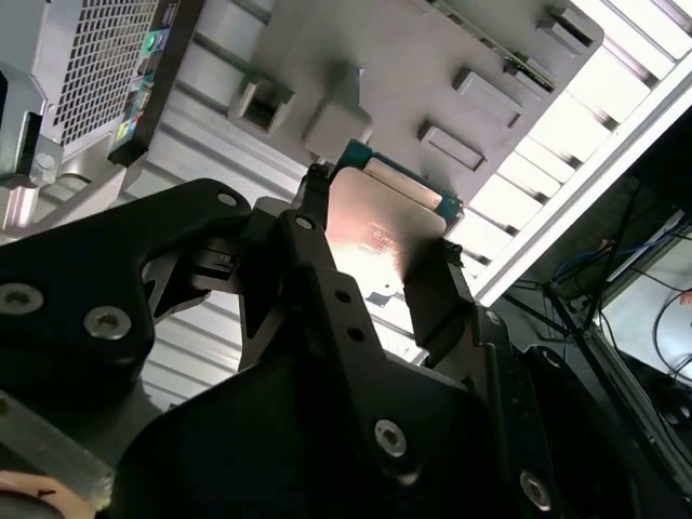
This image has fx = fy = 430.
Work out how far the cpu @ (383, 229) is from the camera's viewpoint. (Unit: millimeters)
It's 146 millimeters away.

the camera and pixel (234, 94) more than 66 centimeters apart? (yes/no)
no

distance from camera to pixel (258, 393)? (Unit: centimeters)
6.8 centimeters.

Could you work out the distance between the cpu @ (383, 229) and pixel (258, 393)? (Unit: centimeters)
8.8 centimeters

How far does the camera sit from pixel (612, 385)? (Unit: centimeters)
That's 103.2 centimeters.

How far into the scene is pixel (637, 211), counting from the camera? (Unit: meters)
I'd say 1.289 meters.

